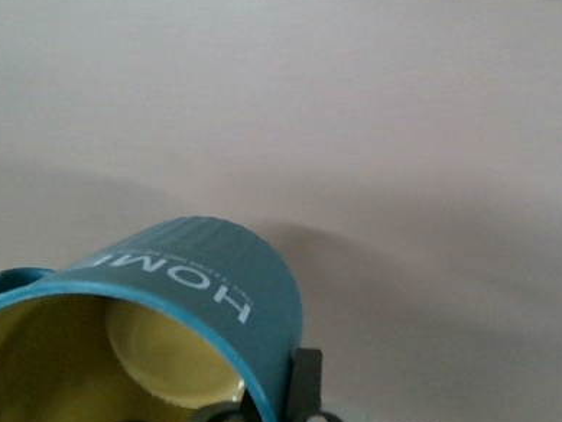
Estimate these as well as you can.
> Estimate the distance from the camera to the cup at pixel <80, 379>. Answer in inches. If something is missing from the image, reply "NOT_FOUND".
7.2 in
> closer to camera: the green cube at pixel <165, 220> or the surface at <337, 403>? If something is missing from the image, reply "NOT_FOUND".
NOT_FOUND
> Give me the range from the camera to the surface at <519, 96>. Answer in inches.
9.6 in
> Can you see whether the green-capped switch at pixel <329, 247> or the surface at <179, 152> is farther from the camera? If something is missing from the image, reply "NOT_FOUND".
NOT_FOUND
